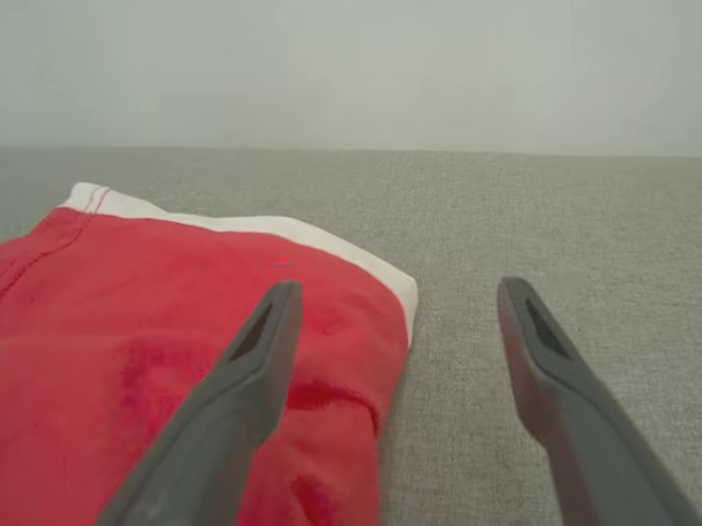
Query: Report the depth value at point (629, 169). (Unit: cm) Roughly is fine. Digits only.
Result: 31
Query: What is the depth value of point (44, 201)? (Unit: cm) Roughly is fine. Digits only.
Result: 33
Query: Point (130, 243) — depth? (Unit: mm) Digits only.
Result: 194
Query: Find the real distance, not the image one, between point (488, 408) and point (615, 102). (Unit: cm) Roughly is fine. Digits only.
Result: 39
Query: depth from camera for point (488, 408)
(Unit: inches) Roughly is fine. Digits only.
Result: 7
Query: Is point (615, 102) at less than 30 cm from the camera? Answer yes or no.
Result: no
